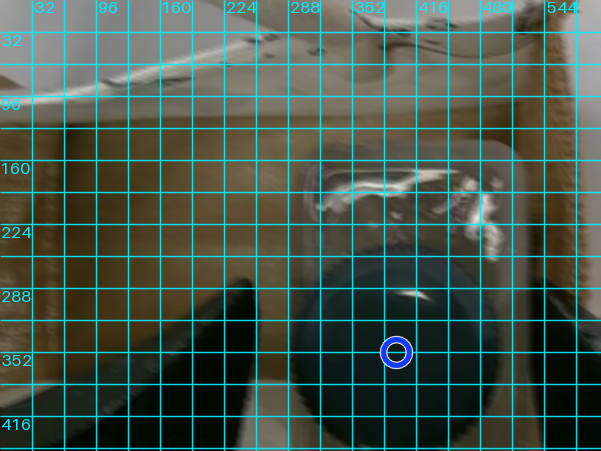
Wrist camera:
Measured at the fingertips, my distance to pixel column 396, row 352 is 0.035 m.
